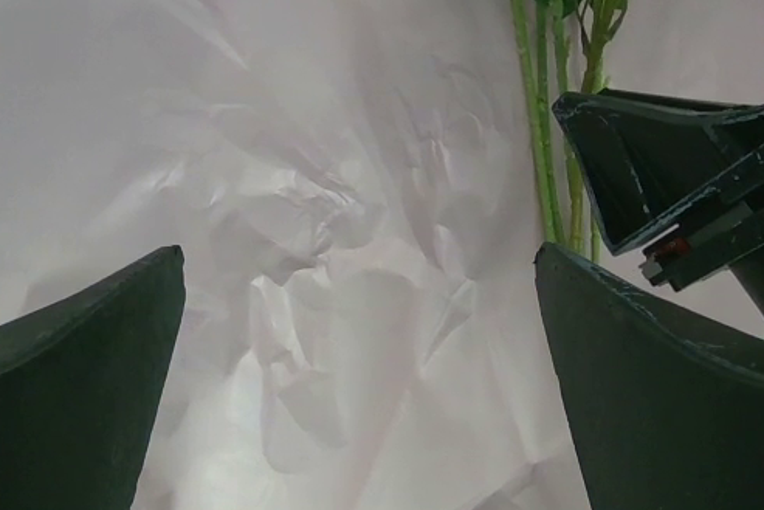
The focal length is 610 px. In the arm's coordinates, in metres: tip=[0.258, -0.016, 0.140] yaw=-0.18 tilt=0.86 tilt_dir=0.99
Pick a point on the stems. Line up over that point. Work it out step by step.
Stems: at (536, 126)
Going straight down, the gripper lands at: (246, 202)
Gap right in the image ≈ 0.156 m
Gap up in the image ≈ 0.030 m
Image right, in the arm's axes = (cos(yaw), sin(yaw)) = (cos(-0.18), sin(-0.18)) = (0.984, -0.179)
Image up, in the arm's axes = (-sin(yaw), cos(yaw)) = (0.179, 0.984)
Move = gap right × image right + gap up × image up = 0.156 × (0.984, -0.179) + 0.030 × (0.179, 0.984) = (0.159, 0.002) m
New position = tip + move = (0.258, -0.016) + (0.159, 0.002) = (0.417, -0.014) m
Distance to move = √(0.159² + 0.002²) = 0.159 m
Already lined up (within 0.02 m)? 0.159 ≥ 0.02, so no
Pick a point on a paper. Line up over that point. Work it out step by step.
Paper: at (253, 92)
Going straight down, the gripper lands at: (246, 202)
Gap right in the image ≈ 0.005 m
Gap up in the image ≈ 0.047 m
Image right, in the arm's axes = (cos(yaw), sin(yaw)) = (cos(-0.18), sin(-0.18)) = (0.984, -0.179)
Image up, in the arm's axes = (-sin(yaw), cos(yaw)) = (0.179, 0.984)
Move = gap right × image right + gap up × image up = 0.005 × (0.984, -0.179) + 0.047 × (0.179, 0.984) = (0.013, 0.045) m
New position = tip + move = (0.258, -0.016) + (0.013, 0.045) = (0.271, 0.029) m
Distance to move = √(0.013² + 0.045²) = 0.047 m
Already lined up (within 0.02 m)? 0.047 ≥ 0.02, so no
